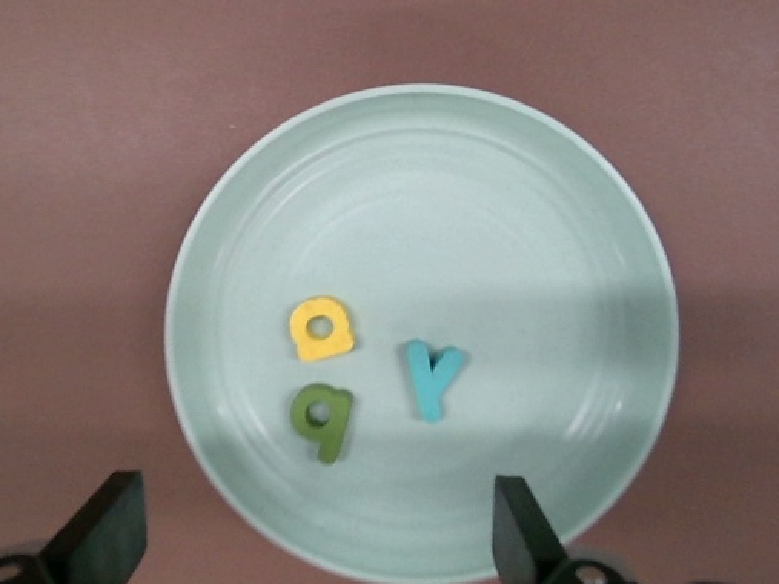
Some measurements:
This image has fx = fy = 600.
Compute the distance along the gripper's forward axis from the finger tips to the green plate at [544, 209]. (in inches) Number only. 3.3
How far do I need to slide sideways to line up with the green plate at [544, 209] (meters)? right by 0.084
